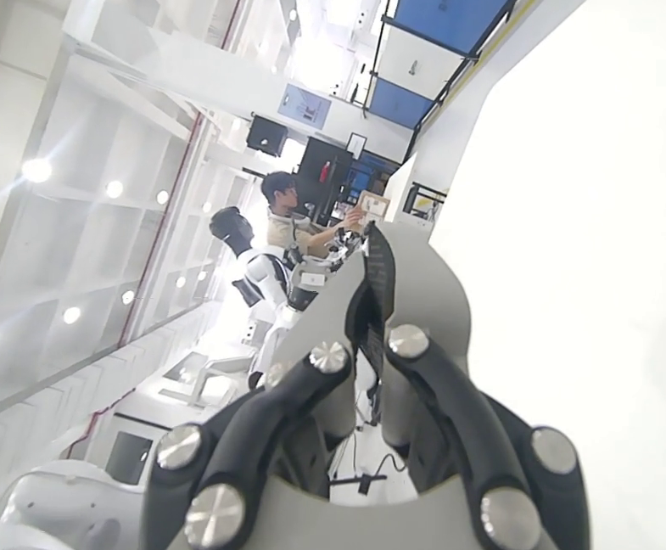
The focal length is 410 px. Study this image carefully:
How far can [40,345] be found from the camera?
17.136 feet

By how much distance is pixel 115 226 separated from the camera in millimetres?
5634

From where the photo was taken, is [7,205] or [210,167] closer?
[7,205]

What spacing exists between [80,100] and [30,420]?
3918 mm

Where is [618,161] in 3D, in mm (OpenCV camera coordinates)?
(234, -93, 277)

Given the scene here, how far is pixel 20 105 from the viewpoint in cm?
413.0

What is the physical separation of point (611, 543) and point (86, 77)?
599.6 centimetres

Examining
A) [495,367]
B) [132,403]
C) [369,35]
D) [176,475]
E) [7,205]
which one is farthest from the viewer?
[132,403]

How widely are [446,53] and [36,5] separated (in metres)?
4.15

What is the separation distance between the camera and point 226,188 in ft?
20.46

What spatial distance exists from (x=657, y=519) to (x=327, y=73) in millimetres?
6285

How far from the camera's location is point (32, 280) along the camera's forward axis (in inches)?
196.99

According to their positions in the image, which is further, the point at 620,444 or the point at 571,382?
the point at 571,382

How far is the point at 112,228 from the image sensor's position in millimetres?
5633

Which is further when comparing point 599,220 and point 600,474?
point 599,220

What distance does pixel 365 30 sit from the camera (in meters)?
5.14

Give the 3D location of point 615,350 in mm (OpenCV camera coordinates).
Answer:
(183, 47, 226)

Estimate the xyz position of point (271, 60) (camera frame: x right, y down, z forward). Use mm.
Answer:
(-858, -3342, 5838)

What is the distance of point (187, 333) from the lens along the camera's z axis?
251.07 inches

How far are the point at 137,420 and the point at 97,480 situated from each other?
6276 millimetres

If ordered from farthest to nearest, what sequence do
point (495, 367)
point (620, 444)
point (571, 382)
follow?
1. point (495, 367)
2. point (571, 382)
3. point (620, 444)

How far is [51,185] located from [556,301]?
18.703 feet

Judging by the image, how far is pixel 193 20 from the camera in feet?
17.47
